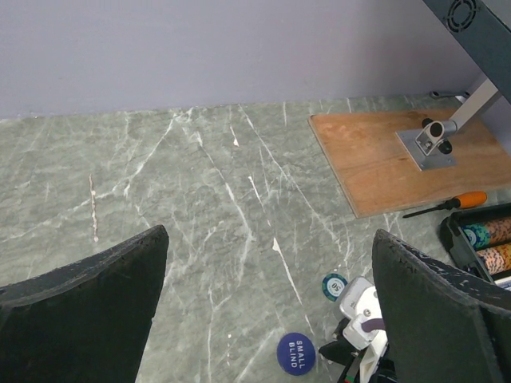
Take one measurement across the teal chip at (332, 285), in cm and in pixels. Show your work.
True size: about 3.7 cm
Edge pixels: (326, 296), (339, 274)
Size in the image = sqrt((339 - 326)^2 + (296 - 274)^2) = 26 px
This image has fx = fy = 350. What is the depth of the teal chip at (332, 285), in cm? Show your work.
Distance = focal length * true size / size in the image = 350 * 3.7 / 26 = 49.8 cm
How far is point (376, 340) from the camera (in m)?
0.252
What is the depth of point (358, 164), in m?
0.614
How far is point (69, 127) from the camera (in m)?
0.508
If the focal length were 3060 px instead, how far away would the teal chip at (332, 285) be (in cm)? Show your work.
Distance = focal length * true size / size in the image = 3060 * 3.7 / 26 = 435.5 cm
